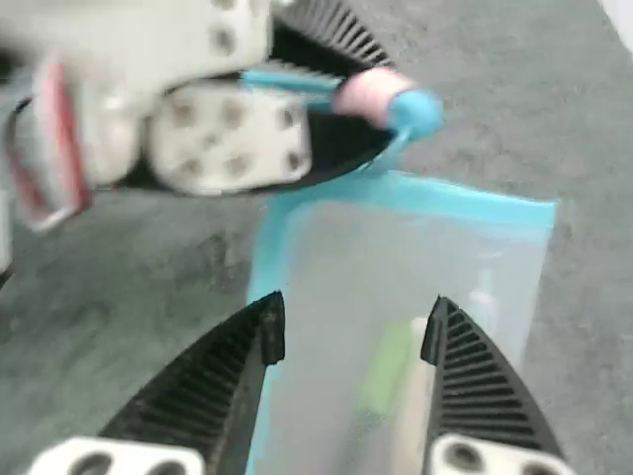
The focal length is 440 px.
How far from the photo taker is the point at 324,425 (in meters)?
0.24

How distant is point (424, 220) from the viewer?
0.28 metres

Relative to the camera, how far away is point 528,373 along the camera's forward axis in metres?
0.28

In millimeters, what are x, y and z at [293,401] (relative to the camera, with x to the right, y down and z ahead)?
(-17, 87, 237)

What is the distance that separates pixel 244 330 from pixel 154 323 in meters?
0.13

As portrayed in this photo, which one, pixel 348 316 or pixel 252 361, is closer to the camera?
pixel 252 361

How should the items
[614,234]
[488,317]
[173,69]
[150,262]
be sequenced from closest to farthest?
[173,69] → [150,262] → [488,317] → [614,234]

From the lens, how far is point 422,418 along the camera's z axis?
0.25 metres

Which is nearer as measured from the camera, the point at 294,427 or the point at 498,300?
the point at 294,427

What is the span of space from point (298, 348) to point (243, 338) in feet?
0.45

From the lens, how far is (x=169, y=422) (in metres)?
0.09

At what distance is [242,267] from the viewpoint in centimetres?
24.6

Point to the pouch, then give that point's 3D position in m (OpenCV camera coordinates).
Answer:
(406, 296), at (0.049, 0.035, 0.270)

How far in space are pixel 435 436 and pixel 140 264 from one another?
0.630ft

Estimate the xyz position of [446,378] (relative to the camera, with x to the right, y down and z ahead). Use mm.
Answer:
(26, 30, 95)

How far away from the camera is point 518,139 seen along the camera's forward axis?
328mm

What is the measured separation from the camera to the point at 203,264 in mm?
240
